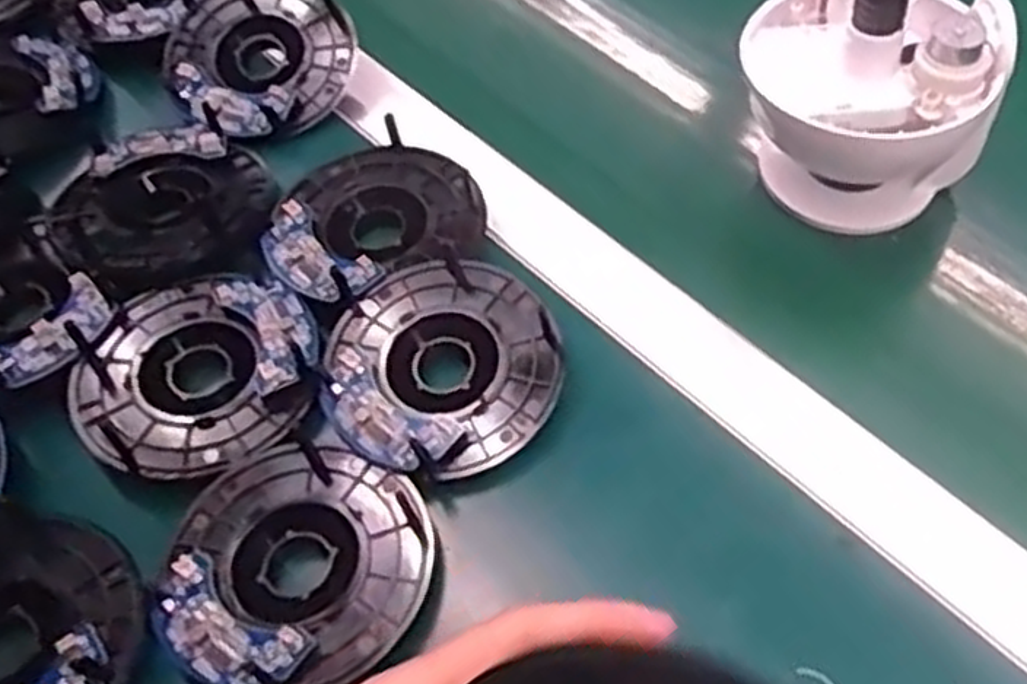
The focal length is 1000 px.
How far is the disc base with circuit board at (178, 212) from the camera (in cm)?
48.6
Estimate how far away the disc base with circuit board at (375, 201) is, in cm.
48.2
